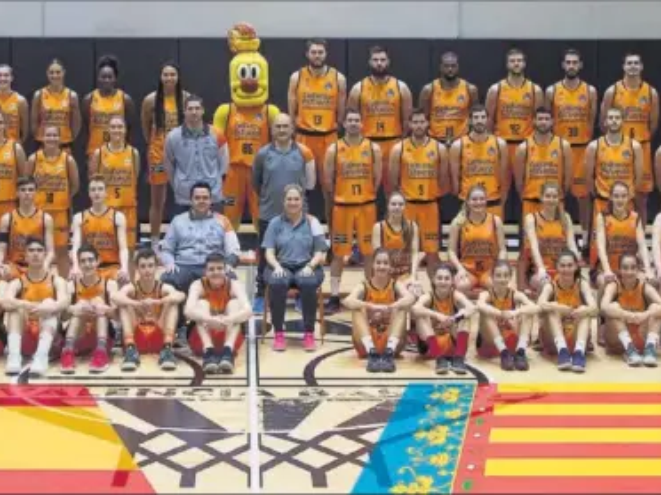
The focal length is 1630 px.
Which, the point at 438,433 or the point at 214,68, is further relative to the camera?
the point at 214,68

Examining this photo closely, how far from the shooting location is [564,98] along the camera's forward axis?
14.4m

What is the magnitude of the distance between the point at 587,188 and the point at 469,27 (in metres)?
3.76

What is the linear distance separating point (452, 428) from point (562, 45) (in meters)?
8.06

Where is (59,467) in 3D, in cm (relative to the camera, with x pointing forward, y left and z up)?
(906, 151, -123)

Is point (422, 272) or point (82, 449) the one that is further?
point (422, 272)

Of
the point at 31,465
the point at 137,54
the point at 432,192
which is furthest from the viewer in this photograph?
the point at 137,54

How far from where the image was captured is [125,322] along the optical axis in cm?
1147

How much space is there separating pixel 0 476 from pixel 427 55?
30.2ft

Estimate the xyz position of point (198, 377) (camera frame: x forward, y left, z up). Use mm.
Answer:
(11116, 904, -887)

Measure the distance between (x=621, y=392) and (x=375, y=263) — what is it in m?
1.92

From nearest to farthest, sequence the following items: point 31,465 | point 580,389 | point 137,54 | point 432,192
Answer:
1. point 31,465
2. point 580,389
3. point 432,192
4. point 137,54

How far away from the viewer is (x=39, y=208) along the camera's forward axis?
1263cm

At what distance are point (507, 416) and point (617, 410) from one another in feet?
2.31

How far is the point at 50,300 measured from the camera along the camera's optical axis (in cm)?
1133

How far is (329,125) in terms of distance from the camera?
14.1 m

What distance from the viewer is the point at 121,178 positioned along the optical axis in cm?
1301

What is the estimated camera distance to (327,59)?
16.8 meters

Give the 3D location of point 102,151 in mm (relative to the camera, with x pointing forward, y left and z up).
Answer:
(13021, 1833, 771)

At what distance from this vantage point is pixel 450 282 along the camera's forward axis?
1149 cm

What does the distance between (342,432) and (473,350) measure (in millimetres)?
2430

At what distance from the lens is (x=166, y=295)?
11.5 meters

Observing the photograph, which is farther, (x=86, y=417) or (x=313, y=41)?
(x=313, y=41)
